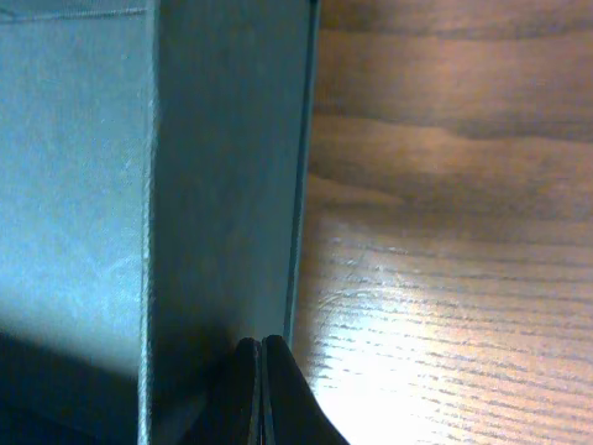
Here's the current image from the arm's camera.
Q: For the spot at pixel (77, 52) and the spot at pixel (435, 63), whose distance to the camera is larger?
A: spot at pixel (77, 52)
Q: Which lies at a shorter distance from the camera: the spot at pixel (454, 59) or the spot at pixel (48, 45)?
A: spot at pixel (454, 59)
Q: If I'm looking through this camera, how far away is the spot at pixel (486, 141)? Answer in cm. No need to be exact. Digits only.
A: 12
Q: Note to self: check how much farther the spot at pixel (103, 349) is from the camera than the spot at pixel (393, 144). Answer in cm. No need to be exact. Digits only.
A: 4
